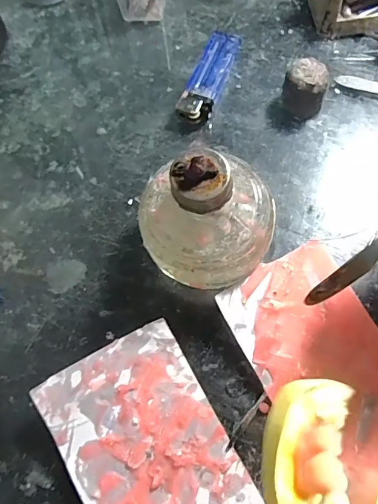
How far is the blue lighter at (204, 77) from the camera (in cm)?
30.2
